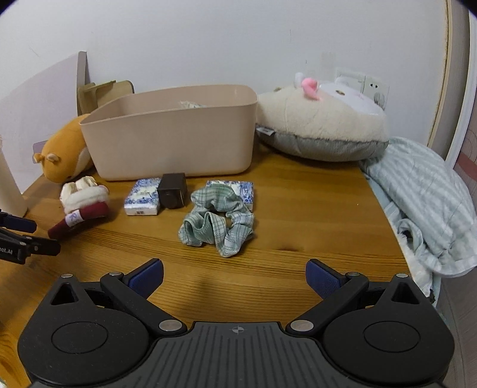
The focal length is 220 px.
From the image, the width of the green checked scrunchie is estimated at 2.9 inches.
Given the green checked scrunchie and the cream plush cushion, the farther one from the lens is the cream plush cushion.
